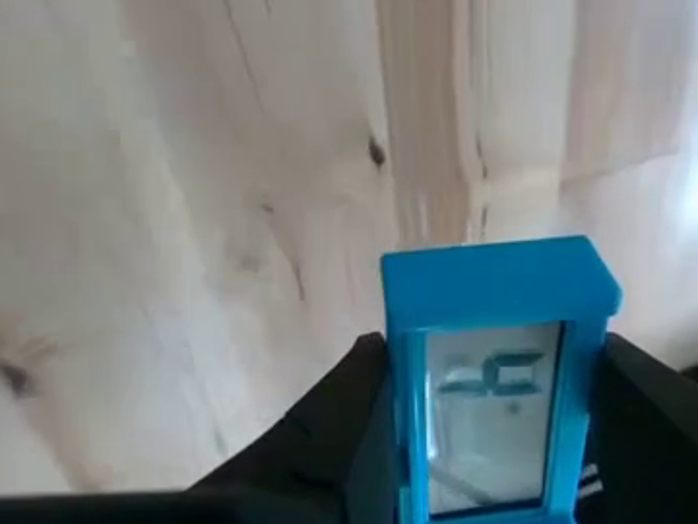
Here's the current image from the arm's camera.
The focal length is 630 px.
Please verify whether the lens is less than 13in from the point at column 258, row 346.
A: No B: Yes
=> B
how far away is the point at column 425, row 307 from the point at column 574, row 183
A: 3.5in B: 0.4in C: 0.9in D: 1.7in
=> A
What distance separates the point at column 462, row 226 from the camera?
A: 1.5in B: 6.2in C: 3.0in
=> B
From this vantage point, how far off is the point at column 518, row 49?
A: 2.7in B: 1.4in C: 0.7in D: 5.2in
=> D
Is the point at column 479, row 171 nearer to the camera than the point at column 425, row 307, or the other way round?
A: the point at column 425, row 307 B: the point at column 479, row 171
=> A
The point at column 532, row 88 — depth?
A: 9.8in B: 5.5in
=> B
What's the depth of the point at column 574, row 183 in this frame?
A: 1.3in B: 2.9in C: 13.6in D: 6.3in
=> D
